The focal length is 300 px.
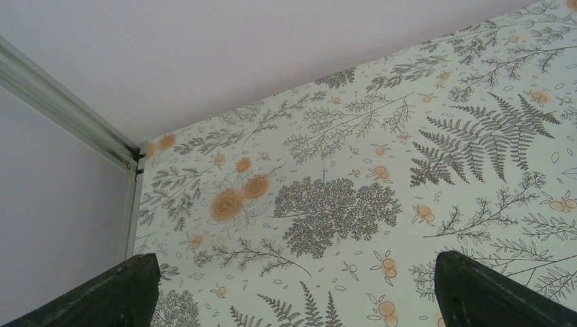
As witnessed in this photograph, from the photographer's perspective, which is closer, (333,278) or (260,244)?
(333,278)

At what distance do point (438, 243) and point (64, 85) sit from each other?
0.464 m

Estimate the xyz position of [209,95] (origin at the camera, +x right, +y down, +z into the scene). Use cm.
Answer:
(-11.4, -9.6, 42.0)

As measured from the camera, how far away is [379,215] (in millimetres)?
286

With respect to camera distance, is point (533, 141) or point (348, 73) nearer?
point (533, 141)

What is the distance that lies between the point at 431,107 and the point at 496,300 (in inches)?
11.96

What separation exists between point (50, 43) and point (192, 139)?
188 millimetres

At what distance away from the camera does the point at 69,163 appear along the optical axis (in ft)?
1.228

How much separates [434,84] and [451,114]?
4.8 centimetres

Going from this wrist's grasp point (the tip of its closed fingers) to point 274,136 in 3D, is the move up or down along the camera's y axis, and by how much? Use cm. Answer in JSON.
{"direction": "up", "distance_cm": 6.8}

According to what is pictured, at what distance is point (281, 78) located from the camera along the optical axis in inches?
16.36

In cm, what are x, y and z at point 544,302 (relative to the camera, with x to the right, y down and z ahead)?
(5.3, 2.9, 6.0)

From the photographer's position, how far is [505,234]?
0.808ft

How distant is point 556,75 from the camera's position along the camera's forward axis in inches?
12.23

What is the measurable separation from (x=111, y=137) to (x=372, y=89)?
0.376m

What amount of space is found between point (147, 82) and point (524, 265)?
448 millimetres

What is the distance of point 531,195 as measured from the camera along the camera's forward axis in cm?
25.7

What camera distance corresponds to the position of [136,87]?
1.283 feet

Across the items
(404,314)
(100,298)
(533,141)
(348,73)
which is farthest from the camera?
(348,73)

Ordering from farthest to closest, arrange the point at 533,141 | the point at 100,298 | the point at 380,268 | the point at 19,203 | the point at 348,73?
the point at 348,73 > the point at 19,203 > the point at 533,141 > the point at 380,268 > the point at 100,298

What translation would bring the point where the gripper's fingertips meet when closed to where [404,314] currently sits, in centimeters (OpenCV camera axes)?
(9.1, 8.8, 14.2)

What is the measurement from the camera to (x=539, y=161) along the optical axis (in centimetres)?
27.0

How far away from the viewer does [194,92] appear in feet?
1.358

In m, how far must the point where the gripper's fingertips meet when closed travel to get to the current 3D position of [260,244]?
0.218

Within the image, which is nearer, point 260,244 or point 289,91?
point 260,244

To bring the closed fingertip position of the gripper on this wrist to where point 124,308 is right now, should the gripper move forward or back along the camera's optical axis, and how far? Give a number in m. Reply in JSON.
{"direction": "back", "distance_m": 0.019}

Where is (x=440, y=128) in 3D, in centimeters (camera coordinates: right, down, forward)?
(16.3, -3.7, 31.7)
